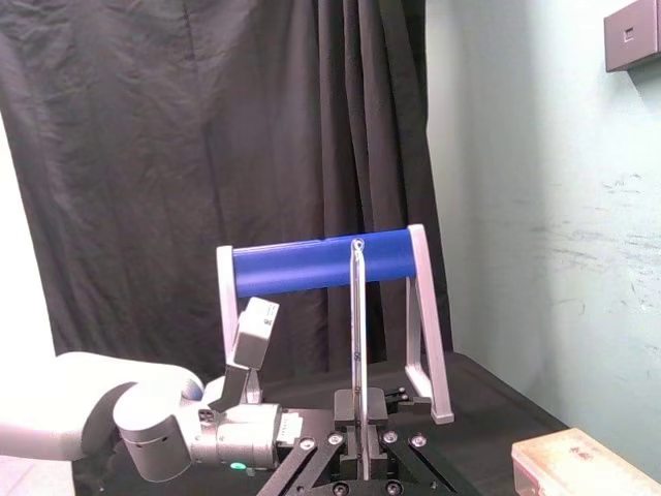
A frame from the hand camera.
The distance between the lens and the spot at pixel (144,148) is 50in.
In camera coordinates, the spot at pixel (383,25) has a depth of 35in.
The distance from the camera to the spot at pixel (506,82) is 38in.
